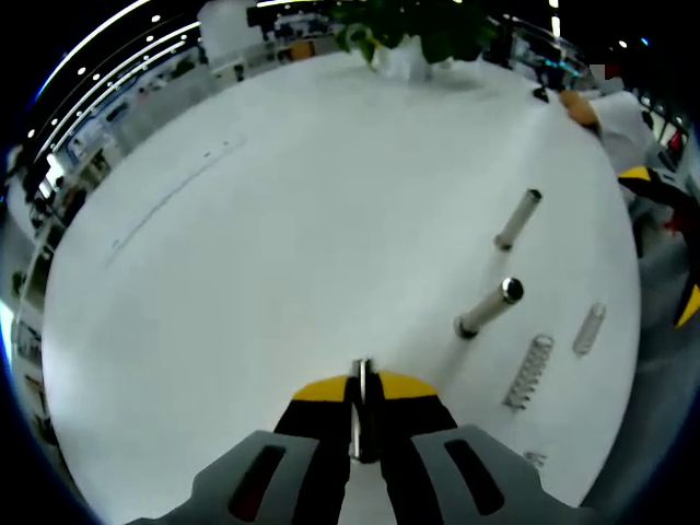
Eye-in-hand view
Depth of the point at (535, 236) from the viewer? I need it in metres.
approx. 0.165 m

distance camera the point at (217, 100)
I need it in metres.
approx. 0.483 m

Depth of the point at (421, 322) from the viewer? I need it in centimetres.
approx. 13.6 cm

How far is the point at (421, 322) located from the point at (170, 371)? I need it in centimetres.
approx. 18.8 cm

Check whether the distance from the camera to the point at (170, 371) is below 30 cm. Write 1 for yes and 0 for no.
1

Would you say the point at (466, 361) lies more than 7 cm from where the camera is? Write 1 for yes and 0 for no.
1

